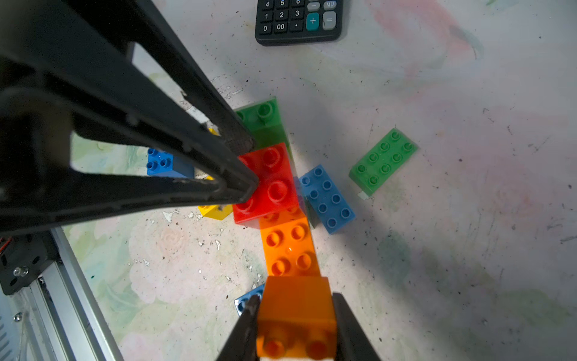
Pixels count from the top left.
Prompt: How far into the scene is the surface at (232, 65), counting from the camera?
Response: The z-distance from the camera to the surface at (232, 65) is 11.8 in.

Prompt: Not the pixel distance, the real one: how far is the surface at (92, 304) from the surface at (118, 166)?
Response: Taking depth into account, the surface at (92, 304) and the surface at (118, 166) are 6.4 in apart.

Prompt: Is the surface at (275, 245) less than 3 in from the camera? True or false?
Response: false

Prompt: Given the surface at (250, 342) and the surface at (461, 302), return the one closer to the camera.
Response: When the surface at (250, 342) and the surface at (461, 302) are compared by distance to the camera, the closer is the surface at (250, 342).

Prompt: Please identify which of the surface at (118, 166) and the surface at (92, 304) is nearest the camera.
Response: Looking at the surface at (118, 166) and the surface at (92, 304), the camera sits closer to the surface at (92, 304).

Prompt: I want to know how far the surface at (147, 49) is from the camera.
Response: The distance between the lens and the surface at (147, 49) is 3.1 in.

